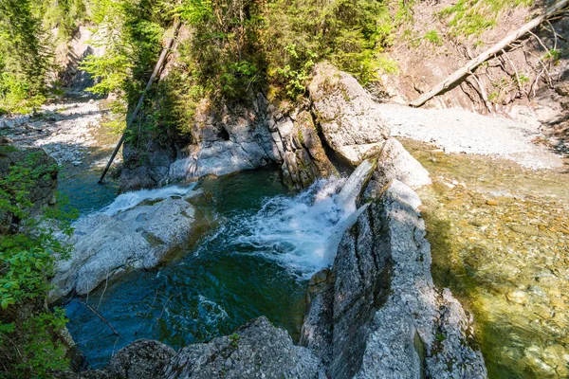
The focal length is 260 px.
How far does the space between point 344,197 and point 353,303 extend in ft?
18.2

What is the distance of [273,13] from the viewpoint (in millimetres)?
12461

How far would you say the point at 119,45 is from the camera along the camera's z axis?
14.6 meters

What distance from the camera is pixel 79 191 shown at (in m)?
15.6

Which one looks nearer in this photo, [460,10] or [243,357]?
[243,357]

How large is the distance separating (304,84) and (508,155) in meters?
8.78

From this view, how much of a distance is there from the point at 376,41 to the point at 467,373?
18009 millimetres

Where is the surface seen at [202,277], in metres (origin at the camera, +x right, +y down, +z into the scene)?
(-2.63, 2.81, 8.33)

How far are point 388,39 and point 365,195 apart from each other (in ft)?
46.6

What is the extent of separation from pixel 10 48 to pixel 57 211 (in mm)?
36472

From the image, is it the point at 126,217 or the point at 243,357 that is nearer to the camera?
the point at 243,357

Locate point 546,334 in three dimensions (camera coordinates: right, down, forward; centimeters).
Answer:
(389, 216, 386)

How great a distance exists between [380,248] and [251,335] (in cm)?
297

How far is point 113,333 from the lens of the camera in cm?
662

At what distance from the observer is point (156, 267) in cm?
860

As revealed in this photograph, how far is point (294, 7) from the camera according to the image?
11.6m

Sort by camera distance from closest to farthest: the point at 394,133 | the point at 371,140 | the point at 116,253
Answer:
the point at 116,253 → the point at 371,140 → the point at 394,133

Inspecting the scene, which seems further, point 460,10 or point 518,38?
point 460,10

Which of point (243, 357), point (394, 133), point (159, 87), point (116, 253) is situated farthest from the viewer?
point (159, 87)

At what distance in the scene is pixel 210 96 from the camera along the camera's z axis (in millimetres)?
15117

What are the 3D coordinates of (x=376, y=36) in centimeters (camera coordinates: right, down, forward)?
(563, -943, 1602)

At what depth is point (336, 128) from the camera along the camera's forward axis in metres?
11.0

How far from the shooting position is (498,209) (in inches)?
257
